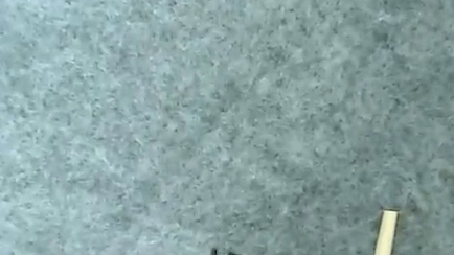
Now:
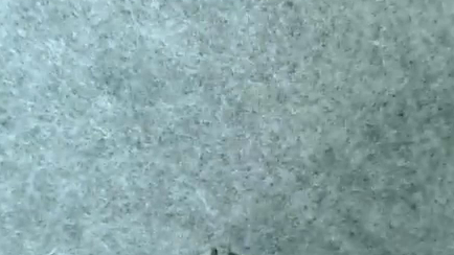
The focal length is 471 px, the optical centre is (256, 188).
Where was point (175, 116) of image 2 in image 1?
[52, 72]
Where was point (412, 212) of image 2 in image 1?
[337, 134]
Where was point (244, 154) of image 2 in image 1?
[138, 101]
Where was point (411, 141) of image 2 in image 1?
[322, 57]
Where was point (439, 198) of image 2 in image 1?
[366, 115]
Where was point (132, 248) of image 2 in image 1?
[37, 223]
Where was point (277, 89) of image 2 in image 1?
[160, 23]
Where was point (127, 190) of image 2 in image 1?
[17, 162]
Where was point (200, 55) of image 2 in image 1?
[65, 0]
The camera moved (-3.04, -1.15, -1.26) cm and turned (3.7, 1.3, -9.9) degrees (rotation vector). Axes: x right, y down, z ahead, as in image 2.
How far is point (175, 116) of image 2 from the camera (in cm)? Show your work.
Same point in image 1: (52, 72)
Lens distortion: small
Corrected for the turn = (52, 72) rotated by (-3.7, -1.3, 9.9) degrees = (63, 69)
Shift in x = 63 − 175 = -112 px
Pixels from centre = 63 − 256 = -193 px
Depth = (focal length × move right − pixels from centre × move ahead) ÷ shift = (471 × (-3.04) − (-193) × (-1.26)) ÷ (-112) = (-1431.84 − 243.18) ÷ (-112) = -1675.02 ÷ (-112) = 15.0 cm
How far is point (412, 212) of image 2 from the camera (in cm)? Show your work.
Same point in image 1: (337, 134)
Lens distortion: small
Corrected for the turn = (337, 134) rotated by (-3.7, -1.3, 9.9) degrees = (331, 178)
Shift in x = 331 − 412 = -81 px
Pixels from centre = 331 − 256 = 75 px
Depth = (focal length × move right − pixels from centre × move ahead) ÷ shift = (471 × (-3.04) − 75 × (-1.26)) ÷ (-81) = (-1431.84 − (-94.5)) ÷ (-81) = -1337.34 ÷ (-81) = 16.5 cm
